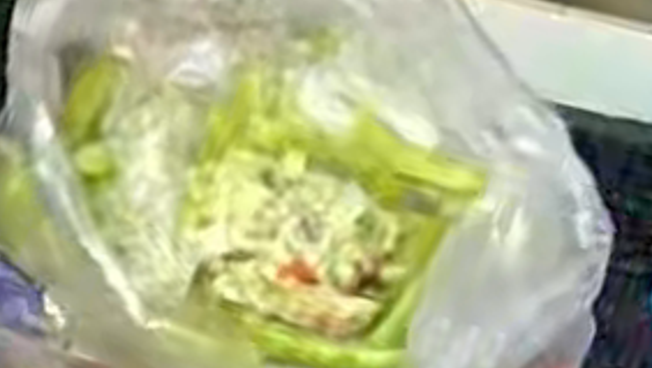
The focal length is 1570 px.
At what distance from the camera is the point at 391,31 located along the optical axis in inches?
22.86

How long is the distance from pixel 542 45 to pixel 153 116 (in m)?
0.204

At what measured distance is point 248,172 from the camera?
53.0 centimetres

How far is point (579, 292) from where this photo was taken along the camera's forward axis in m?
0.498

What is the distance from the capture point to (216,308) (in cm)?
51.8

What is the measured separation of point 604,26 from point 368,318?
20.2 centimetres

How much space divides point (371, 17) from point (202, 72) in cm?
7.2

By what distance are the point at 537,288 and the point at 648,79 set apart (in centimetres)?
18.4

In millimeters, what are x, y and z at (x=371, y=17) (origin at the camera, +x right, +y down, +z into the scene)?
(16, -61, 583)

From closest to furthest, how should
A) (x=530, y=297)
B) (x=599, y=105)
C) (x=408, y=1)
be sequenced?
1. (x=530, y=297)
2. (x=408, y=1)
3. (x=599, y=105)

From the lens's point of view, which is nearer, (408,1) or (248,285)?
(248,285)

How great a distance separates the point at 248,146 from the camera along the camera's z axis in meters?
0.534

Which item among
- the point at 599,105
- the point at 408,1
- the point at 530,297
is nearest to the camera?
the point at 530,297

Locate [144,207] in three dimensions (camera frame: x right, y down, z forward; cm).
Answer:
(-5.9, 0.8, 51.4)

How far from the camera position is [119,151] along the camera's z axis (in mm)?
540

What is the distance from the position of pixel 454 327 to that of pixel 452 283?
17 millimetres

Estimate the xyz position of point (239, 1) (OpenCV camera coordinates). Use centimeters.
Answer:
(-3.4, -7.1, 61.2)

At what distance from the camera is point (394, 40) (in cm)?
58.1

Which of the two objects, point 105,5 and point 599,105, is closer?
point 105,5

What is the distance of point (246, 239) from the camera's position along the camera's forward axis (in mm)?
520

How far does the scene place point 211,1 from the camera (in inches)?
24.19

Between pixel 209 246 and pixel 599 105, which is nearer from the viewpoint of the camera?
pixel 209 246
